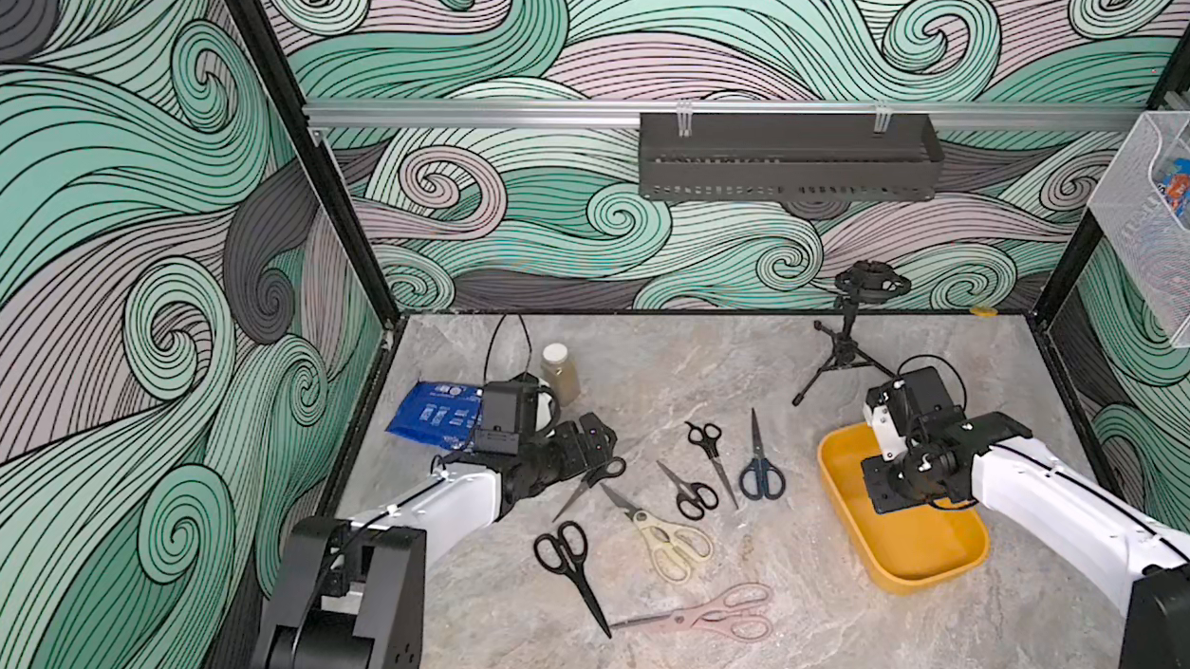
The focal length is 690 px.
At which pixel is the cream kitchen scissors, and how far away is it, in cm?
(671, 548), 93.8 cm
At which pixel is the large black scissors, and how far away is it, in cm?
(565, 552), 94.0 cm
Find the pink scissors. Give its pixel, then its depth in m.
(729, 613), 0.885 m
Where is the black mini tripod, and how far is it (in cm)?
(867, 280), 88.6 cm
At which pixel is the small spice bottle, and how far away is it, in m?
(562, 374), 1.048 m
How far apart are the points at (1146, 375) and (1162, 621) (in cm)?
70.4
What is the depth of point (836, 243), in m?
1.175
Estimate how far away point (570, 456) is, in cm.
85.5
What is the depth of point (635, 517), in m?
0.969
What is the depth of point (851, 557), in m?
0.939
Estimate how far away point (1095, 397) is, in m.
1.135
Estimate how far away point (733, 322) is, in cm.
123.4
